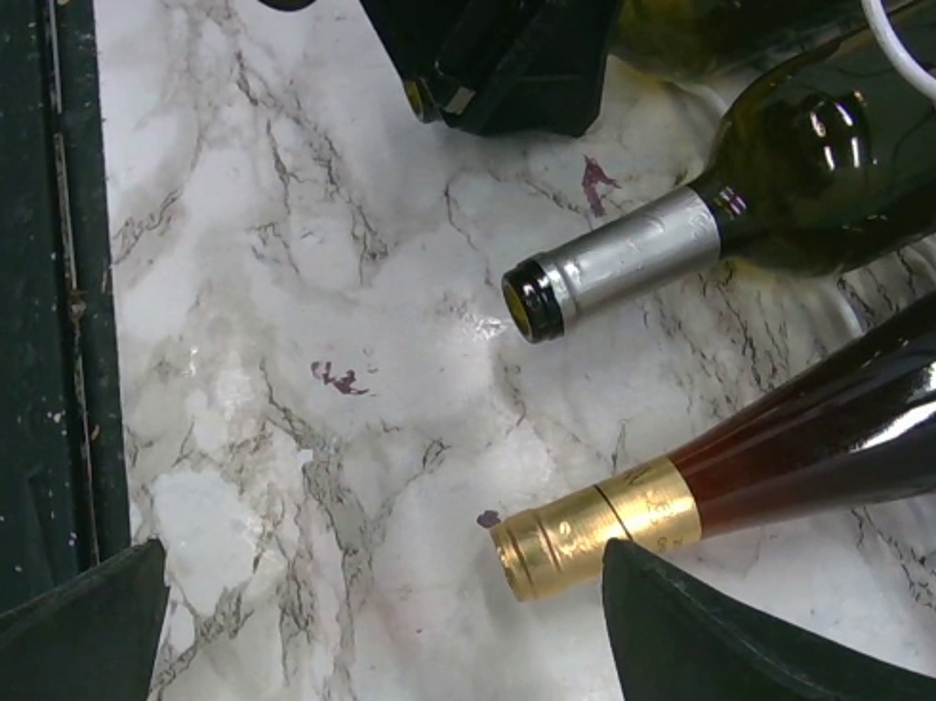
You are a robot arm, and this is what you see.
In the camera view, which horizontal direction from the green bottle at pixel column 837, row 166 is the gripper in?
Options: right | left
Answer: left
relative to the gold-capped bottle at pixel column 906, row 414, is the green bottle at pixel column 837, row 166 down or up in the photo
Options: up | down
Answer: up
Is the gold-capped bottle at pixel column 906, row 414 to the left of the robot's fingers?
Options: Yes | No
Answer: No
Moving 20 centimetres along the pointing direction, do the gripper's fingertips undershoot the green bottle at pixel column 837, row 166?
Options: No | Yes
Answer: No
